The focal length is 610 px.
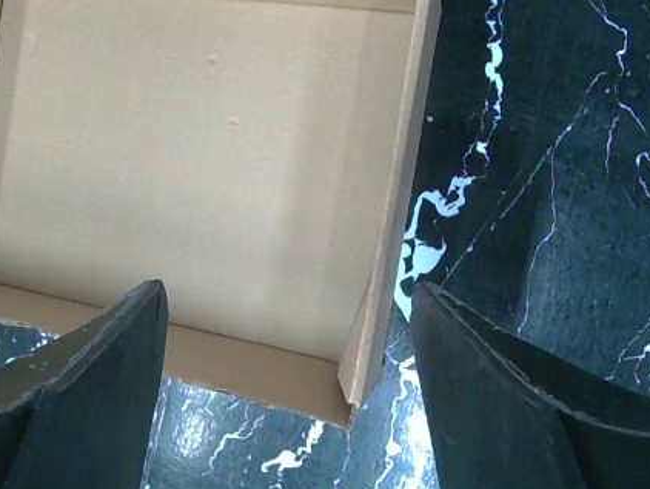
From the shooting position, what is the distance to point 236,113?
12.37 inches

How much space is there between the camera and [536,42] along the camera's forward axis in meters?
0.285

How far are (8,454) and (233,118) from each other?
26.5cm

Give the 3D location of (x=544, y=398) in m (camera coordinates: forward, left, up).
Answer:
(0.080, -0.028, -0.020)

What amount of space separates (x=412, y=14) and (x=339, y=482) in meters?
0.240

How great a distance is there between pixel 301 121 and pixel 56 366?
0.234 metres

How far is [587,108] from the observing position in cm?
28.3

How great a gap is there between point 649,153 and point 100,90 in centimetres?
28.2

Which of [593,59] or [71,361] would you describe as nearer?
[71,361]

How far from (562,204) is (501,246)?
3.4 cm

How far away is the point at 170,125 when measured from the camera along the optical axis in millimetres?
322

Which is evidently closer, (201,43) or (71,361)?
(71,361)

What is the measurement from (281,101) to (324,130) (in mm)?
28

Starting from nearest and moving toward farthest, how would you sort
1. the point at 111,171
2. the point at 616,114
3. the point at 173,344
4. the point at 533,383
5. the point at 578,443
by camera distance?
1. the point at 578,443
2. the point at 533,383
3. the point at 616,114
4. the point at 173,344
5. the point at 111,171

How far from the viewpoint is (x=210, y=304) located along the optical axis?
323 millimetres

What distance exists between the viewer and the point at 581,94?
28.3cm

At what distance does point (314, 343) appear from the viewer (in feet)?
1.027

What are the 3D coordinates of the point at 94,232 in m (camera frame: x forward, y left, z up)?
(0.335, 0.130, 0.007)

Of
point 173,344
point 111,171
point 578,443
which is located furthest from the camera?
point 111,171

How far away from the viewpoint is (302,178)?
309 mm

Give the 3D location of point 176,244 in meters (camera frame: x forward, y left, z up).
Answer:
(0.325, 0.081, 0.000)

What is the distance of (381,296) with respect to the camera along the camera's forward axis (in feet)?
0.855

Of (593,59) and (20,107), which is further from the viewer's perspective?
(20,107)
